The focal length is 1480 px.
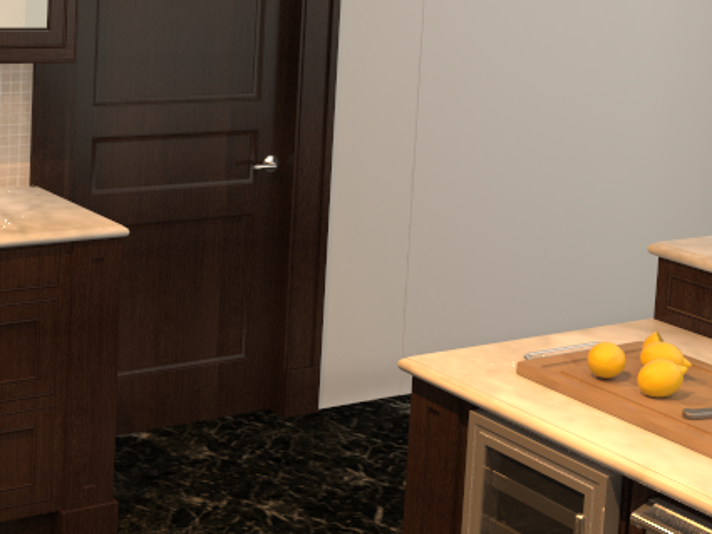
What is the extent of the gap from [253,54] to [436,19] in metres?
0.75

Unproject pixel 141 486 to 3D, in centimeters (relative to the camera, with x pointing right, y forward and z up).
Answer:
(-68, 475, -68)

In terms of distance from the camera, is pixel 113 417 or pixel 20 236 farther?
pixel 113 417

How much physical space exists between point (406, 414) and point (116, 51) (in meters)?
1.74

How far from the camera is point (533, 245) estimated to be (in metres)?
6.01

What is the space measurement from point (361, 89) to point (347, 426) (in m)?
1.20

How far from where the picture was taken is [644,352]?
9.99 feet

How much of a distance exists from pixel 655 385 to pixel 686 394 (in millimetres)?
99

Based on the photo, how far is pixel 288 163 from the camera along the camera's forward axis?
525 cm

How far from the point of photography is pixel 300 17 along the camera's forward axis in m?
5.11

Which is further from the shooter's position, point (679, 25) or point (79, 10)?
point (679, 25)

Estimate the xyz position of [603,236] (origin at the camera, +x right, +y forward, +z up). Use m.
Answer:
(1.03, 6.23, 0.13)

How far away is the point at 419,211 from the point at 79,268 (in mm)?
1809

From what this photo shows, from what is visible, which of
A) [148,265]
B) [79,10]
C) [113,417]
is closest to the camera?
[113,417]

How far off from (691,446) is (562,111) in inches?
132

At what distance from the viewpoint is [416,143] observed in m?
5.54

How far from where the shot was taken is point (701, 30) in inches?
249

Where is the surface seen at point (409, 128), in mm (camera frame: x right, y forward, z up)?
(200, 5507, 518)

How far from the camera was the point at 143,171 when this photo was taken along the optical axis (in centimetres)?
499

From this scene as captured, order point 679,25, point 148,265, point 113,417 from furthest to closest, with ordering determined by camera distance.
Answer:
point 679,25
point 148,265
point 113,417

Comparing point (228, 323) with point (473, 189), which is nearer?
point (228, 323)

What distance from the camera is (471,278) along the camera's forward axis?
5850 millimetres

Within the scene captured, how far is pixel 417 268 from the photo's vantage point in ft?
18.6
